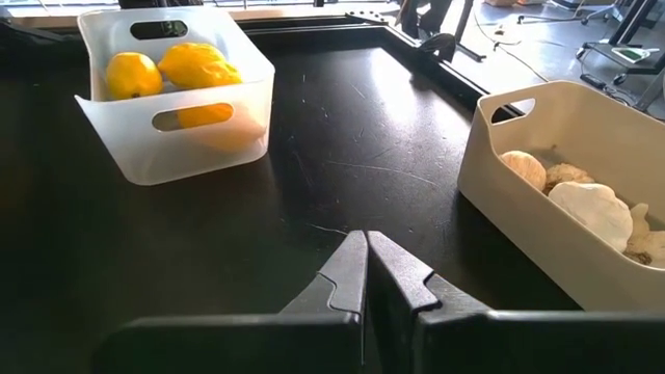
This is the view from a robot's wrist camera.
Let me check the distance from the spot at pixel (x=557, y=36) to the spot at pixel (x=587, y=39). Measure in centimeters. ~31.3 centimeters
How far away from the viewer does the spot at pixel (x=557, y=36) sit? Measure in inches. ~136.7 inches
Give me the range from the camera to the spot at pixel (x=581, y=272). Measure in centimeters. ~21.4 centimeters
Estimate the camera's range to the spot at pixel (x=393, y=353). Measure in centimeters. ~7.4 centimeters
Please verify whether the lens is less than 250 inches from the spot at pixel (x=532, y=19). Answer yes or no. yes
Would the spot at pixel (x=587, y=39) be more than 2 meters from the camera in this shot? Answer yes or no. yes
